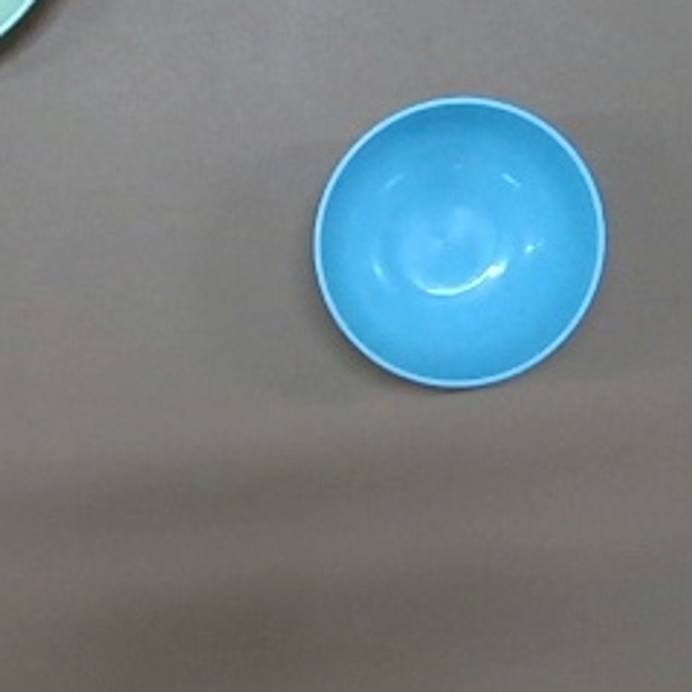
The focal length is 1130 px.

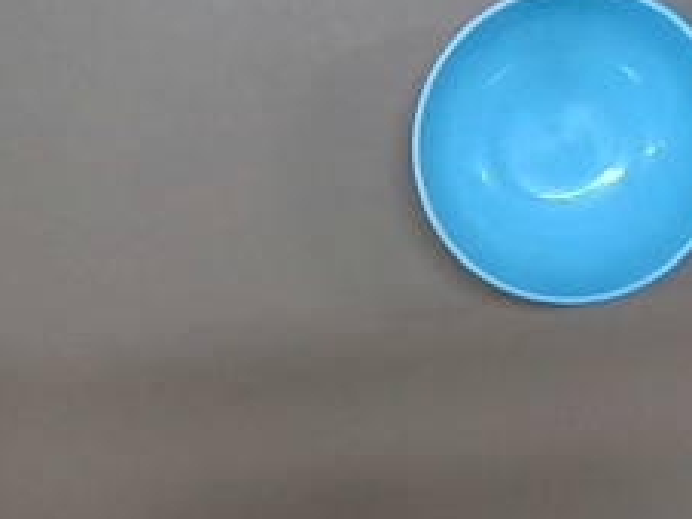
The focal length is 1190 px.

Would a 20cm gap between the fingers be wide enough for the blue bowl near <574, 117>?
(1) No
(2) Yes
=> 2
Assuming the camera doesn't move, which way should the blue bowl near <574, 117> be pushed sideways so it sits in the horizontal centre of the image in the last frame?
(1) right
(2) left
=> 2
